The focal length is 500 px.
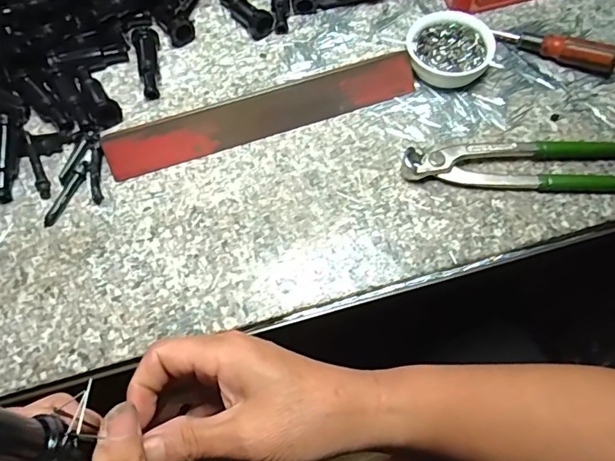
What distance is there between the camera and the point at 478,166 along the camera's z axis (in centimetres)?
39.8

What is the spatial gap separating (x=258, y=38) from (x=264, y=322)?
27.4 cm

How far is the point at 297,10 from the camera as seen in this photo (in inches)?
19.05

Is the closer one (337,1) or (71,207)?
(71,207)

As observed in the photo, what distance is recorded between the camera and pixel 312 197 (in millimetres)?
394

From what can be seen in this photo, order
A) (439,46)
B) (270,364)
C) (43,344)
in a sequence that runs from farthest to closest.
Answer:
(439,46)
(43,344)
(270,364)

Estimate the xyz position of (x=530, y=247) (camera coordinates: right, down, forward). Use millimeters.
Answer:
(165, 13, 370)

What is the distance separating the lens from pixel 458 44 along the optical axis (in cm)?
44.0

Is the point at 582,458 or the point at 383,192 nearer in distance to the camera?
the point at 582,458

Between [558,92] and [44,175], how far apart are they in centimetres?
43.6

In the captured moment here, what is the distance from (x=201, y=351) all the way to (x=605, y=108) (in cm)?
38.2

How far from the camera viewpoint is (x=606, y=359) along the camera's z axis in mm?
827

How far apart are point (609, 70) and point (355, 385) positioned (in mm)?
367

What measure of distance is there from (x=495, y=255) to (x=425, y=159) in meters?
0.089

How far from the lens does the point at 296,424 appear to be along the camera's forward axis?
9.41 inches

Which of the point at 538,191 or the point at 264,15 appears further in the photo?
the point at 264,15

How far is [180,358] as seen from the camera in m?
0.258

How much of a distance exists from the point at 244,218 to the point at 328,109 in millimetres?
119

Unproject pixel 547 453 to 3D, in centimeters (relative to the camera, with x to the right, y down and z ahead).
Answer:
(13.0, 12.1, 27.3)

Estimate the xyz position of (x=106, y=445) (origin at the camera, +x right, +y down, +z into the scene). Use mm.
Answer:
(-87, 93, 222)

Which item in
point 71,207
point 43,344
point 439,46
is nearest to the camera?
point 43,344

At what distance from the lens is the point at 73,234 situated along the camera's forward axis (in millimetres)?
389

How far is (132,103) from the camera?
0.447 metres
